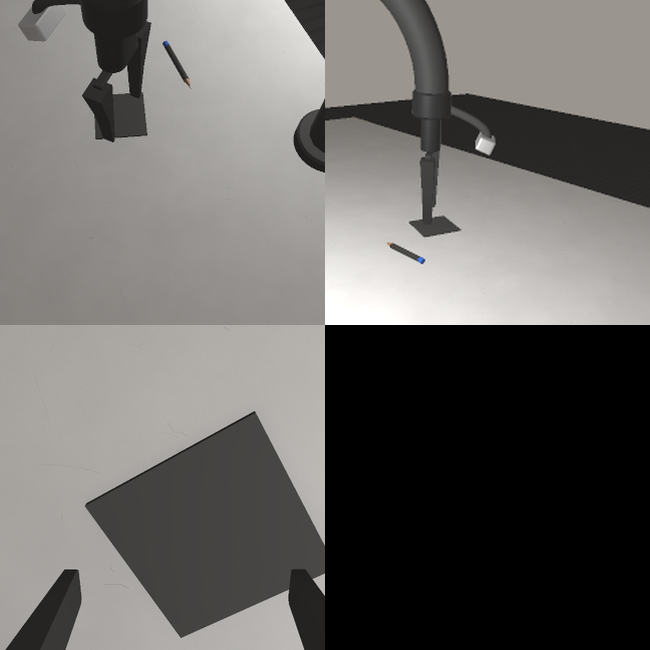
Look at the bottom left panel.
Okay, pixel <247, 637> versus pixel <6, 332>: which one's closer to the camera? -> Pixel <6, 332>
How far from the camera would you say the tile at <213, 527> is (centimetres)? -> ~15.7 cm
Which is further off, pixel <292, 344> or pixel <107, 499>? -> Pixel <107, 499>
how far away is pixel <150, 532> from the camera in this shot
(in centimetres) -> ~15.9 cm
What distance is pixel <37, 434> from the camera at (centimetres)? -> ~15.1 cm
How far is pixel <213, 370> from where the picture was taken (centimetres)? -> ~13.8 cm
